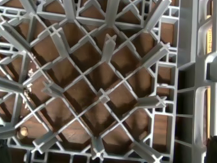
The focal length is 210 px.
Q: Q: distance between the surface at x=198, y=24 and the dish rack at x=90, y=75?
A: 0.147m
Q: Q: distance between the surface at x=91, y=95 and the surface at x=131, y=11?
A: 0.131m
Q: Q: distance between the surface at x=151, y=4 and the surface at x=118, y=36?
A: 0.067m
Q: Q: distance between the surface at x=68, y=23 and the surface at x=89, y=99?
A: 0.107m
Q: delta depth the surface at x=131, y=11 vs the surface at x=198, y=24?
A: 0.053m
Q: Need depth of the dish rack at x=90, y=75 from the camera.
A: 0.281m
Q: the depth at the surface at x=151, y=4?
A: 0.291m
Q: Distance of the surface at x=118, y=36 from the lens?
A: 0.286m
